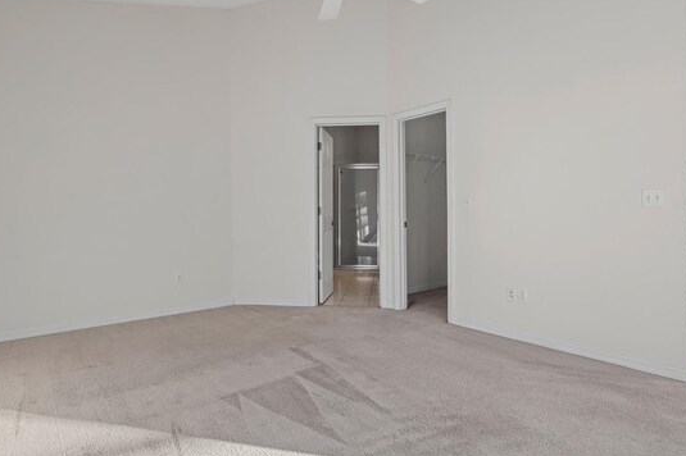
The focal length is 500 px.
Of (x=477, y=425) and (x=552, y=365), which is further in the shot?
(x=552, y=365)

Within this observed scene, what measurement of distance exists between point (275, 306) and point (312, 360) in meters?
1.89

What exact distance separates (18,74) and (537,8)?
433cm

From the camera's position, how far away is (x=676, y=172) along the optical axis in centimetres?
310

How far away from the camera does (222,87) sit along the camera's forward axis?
17.5ft

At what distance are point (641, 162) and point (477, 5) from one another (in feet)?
6.34

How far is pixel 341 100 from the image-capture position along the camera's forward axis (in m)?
5.24

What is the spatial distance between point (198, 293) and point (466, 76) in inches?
134

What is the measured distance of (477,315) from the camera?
4.41 m

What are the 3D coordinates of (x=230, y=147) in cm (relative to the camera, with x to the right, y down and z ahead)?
(-123, -87, 543)

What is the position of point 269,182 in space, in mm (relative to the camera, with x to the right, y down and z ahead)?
(-791, -492, 5404)

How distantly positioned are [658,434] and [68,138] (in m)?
4.84

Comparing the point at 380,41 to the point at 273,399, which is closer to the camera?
the point at 273,399

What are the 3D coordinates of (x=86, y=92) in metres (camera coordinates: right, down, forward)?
(-2.38, -1.26, 4.60)

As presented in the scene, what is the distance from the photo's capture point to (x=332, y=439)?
233cm

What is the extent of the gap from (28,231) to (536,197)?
14.0ft

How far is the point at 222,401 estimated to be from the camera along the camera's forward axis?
2.79 metres

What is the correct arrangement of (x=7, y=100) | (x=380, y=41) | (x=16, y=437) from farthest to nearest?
(x=380, y=41), (x=7, y=100), (x=16, y=437)

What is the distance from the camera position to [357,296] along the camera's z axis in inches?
238

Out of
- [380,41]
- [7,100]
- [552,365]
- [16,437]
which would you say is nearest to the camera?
[16,437]

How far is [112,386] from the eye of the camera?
308 cm

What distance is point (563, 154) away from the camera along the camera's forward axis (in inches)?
145
